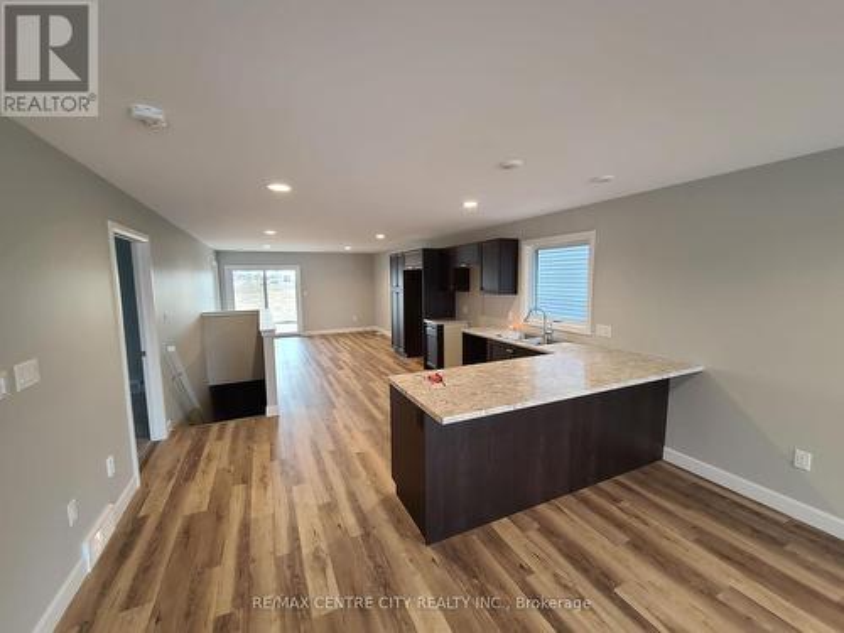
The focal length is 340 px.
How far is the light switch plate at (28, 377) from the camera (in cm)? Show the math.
Edge pixels: (37, 359), (17, 391)
Physical span ≈ 17.0 cm
Span in pixels = √((37 - 17)² + (391 - 359)²) = 38 px
Depth = focal length · physical span / span in pixels = 340 · 17.0 / 38 = 152.1 cm
